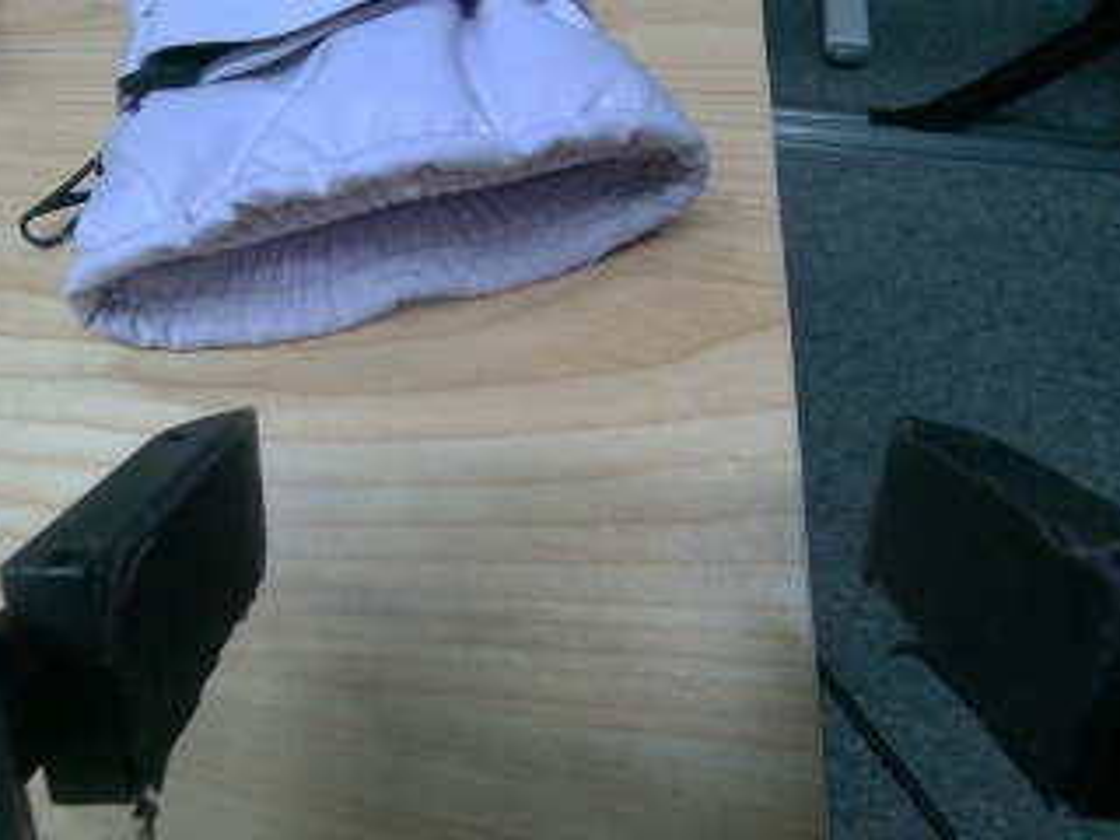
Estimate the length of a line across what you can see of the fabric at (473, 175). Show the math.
Physical size ≈ 11.3 cm
Endpoints: (103, 175), (705, 175)
Apparent size = 705 - 103 = 602 px
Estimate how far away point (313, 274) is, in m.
0.15
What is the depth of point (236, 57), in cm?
14.4
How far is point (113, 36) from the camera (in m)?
0.21
